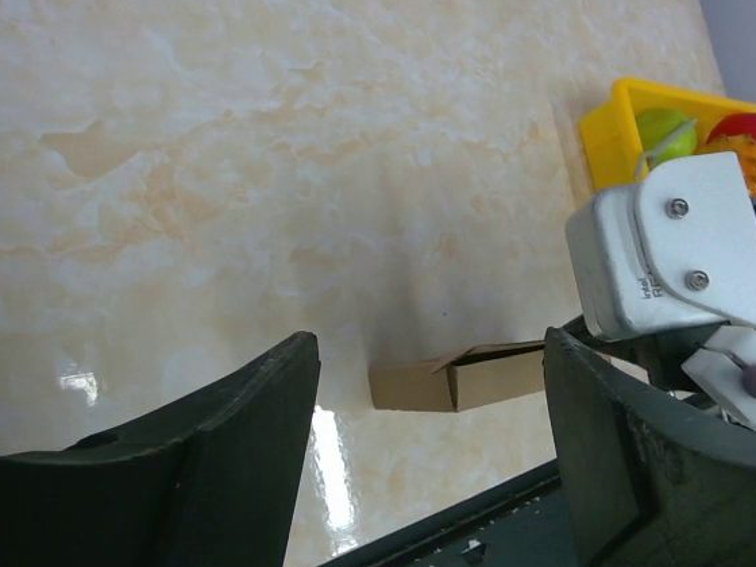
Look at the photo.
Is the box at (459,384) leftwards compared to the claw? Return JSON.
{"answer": false}
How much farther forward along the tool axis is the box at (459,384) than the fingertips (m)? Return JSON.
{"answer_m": 0.048}
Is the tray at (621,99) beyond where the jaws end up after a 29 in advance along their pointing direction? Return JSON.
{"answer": false}
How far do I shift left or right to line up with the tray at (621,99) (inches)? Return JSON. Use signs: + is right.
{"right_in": 6.7}
